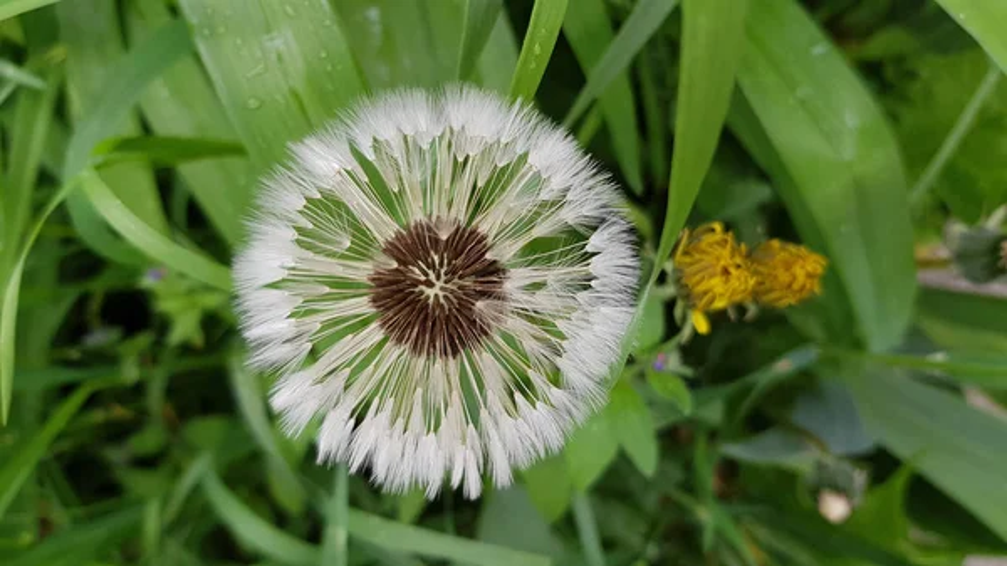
estimated width of the brown center of dandelion (mm) = 16
lens-to-green leaf near column 163, row 150 distance (mm) = 158
gripper opening for the white dandelion puff (mm) = 47
